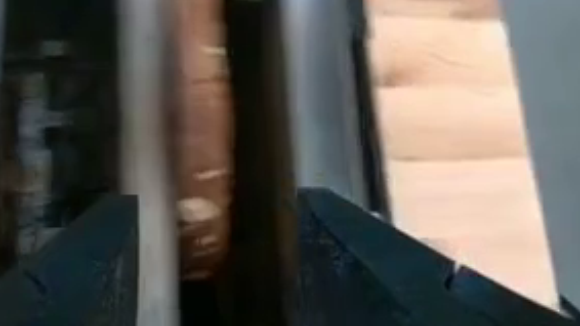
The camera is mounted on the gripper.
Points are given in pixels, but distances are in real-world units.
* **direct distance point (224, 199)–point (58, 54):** 6 cm
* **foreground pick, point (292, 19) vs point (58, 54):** Point (58, 54)
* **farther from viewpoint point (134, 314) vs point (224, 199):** Point (224, 199)
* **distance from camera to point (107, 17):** 17 cm
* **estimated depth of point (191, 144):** 17 cm
